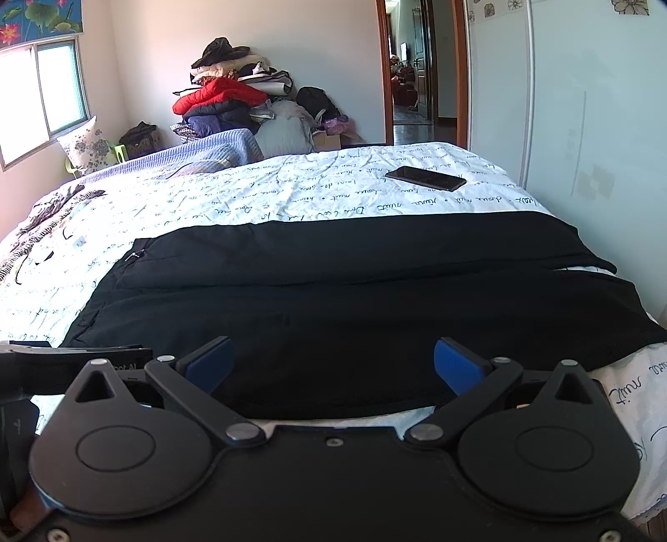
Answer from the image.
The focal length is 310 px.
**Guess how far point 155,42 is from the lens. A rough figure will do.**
Point 155,42 sits about 199 cm away.

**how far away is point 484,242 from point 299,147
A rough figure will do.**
Looks like 200 cm.

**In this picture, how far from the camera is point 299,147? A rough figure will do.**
213 cm, roughly.

